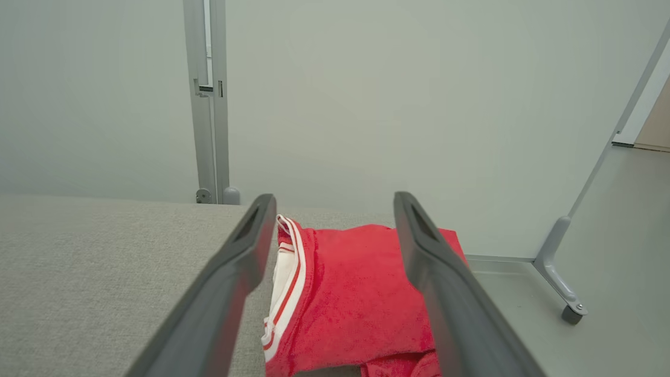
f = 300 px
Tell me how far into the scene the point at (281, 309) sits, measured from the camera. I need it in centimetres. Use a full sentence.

The estimated depth of the point at (281, 309) from the camera is 23.2 centimetres.

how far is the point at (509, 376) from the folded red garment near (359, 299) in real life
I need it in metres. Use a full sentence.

The vector from the folded red garment near (359, 299) to the point at (509, 376) has a length of 0.211 metres.

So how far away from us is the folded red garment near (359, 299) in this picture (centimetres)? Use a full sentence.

Along the camera's viewing axis, the folded red garment near (359, 299) is 25.7 centimetres out.

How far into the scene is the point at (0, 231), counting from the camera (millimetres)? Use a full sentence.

From the lens, the point at (0, 231) is about 327 millimetres away.

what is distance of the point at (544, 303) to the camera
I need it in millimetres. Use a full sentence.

The camera is separated from the point at (544, 303) by 925 millimetres.

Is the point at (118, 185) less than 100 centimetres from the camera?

yes

